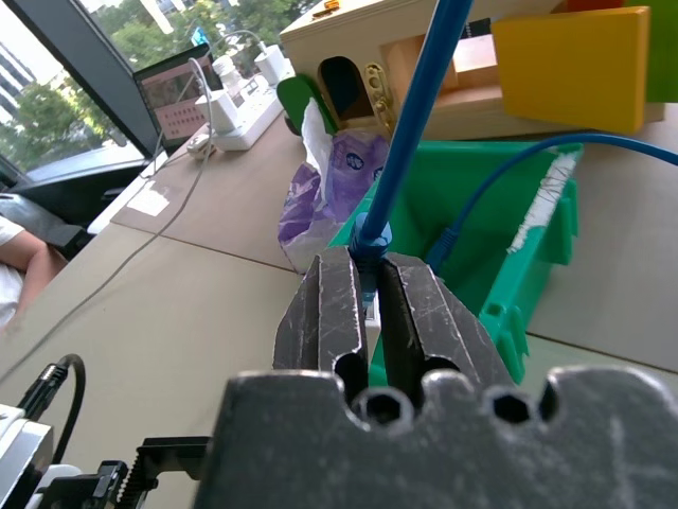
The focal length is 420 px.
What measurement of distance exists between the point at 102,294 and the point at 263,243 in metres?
0.242

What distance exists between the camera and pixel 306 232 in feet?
1.092

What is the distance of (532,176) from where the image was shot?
0.827 feet

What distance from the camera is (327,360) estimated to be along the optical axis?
6.3cm

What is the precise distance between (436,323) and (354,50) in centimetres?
32.8

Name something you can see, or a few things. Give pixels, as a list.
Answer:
- blue cable [418, 97]

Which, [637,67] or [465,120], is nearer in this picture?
[637,67]

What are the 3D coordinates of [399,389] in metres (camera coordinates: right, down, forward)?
(0.012, 0.024, 0.073)

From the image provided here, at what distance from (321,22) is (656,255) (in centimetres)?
29.4

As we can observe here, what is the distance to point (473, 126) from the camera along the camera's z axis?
364 millimetres

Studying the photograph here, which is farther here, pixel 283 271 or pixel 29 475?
pixel 283 271

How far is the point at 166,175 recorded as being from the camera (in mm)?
682

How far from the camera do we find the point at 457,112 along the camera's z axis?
361 millimetres

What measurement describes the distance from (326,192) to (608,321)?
0.215m

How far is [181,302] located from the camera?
0.425 m

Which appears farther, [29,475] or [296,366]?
[29,475]

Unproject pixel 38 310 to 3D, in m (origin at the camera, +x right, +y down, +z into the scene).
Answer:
(-0.398, 0.076, 0.559)

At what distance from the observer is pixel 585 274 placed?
0.256 meters
